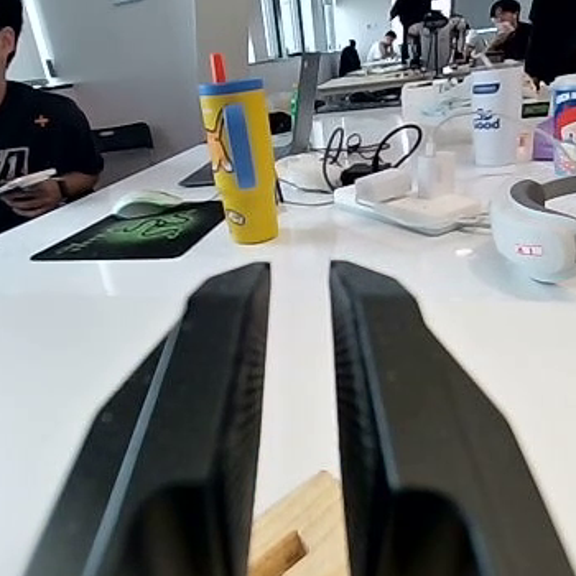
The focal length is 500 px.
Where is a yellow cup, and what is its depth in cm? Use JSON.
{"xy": [232, 106], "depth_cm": 59.1}
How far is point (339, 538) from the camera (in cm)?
21.4
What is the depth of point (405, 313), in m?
0.076
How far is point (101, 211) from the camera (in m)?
0.949
